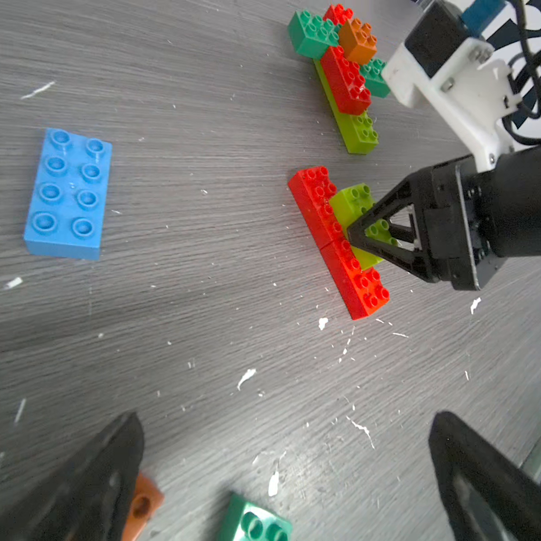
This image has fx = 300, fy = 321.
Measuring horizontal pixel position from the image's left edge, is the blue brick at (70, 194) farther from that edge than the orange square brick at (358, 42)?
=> No.
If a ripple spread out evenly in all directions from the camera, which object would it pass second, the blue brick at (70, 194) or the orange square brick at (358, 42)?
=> The orange square brick.
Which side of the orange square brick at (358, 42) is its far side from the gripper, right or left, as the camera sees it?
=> Right.
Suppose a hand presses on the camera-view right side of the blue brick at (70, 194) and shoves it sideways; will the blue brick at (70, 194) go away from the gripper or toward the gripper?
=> Away from the gripper.
